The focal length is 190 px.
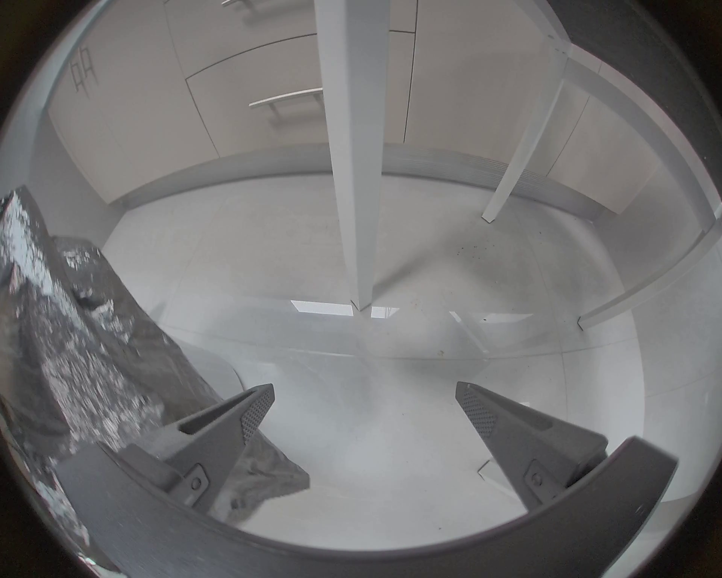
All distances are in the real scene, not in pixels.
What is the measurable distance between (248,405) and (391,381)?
231mm

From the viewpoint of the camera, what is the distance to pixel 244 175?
48.5 cm

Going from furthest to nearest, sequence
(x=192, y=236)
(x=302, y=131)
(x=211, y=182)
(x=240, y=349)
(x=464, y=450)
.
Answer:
(x=211, y=182)
(x=192, y=236)
(x=302, y=131)
(x=240, y=349)
(x=464, y=450)

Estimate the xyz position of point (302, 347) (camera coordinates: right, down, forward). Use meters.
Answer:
(-0.090, 0.088, 0.285)

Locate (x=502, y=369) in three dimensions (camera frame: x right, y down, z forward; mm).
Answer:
(230, 130, 261)

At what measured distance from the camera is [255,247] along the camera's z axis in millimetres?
372

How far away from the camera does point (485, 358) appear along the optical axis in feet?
0.888

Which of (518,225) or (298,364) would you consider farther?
(518,225)

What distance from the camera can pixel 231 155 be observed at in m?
0.373

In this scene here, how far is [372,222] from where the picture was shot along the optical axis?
0.493 feet

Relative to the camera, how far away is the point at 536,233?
0.389 metres

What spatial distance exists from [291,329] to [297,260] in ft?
0.429

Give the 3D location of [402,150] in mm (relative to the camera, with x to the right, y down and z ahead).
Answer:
(98, -328, 397)

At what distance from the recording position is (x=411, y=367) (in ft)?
0.889

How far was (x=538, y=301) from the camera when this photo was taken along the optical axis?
309 millimetres

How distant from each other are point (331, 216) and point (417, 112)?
278mm

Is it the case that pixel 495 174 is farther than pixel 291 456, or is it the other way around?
pixel 495 174

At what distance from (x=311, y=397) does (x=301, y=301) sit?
15.1 centimetres

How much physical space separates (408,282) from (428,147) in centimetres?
30.1

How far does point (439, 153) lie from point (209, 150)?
57.7cm

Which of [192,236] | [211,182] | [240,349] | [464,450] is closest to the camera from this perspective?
[464,450]

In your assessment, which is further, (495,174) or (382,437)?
(495,174)

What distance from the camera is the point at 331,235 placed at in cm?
38.1
